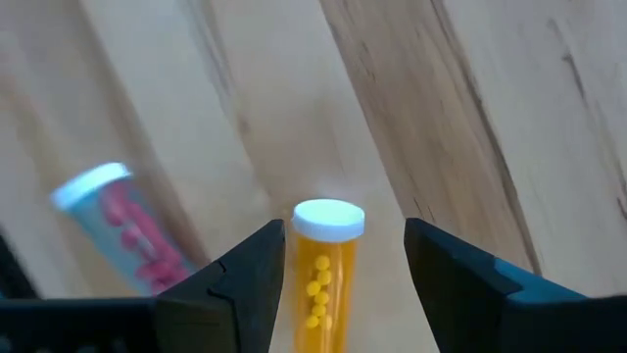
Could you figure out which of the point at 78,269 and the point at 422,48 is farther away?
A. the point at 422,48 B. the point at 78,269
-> B. the point at 78,269
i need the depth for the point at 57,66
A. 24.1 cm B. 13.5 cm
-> B. 13.5 cm
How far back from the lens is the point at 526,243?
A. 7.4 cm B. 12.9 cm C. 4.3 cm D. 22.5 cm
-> B. 12.9 cm
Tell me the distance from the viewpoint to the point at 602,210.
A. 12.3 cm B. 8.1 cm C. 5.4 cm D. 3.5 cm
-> A. 12.3 cm
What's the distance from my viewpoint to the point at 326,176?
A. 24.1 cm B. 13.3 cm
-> B. 13.3 cm
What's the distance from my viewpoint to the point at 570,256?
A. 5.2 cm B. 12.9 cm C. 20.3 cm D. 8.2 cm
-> B. 12.9 cm
